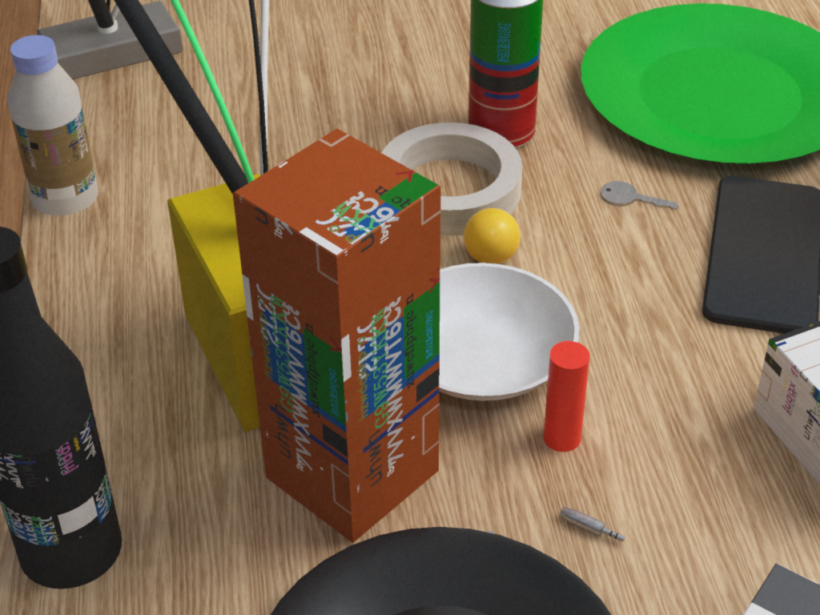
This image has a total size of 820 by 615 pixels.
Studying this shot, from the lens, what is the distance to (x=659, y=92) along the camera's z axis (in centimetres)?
117.4

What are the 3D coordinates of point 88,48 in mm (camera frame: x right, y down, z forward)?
(-265, -213, 1191)

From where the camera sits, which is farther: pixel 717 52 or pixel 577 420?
pixel 717 52

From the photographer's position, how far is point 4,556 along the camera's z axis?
842mm

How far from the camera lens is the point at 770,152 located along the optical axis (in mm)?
1096

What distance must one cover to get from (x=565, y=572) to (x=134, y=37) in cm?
62.9

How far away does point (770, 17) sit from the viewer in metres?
1.232

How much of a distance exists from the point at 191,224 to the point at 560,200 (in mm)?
308

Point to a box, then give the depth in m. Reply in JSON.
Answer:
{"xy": [343, 327], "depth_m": 0.729}

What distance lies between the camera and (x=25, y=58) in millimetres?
991

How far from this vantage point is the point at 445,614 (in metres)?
0.805

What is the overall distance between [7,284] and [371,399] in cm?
20.4

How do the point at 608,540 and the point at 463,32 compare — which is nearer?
the point at 608,540

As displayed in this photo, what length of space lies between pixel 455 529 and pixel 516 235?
10.10 inches

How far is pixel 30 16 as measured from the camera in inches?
98.71

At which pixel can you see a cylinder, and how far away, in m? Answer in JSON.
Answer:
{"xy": [565, 395], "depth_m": 0.863}

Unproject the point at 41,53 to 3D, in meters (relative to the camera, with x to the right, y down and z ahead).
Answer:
(-0.254, -0.175, 0.995)

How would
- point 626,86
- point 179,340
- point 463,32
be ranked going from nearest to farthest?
1. point 179,340
2. point 626,86
3. point 463,32

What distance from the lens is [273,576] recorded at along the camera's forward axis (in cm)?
83.0
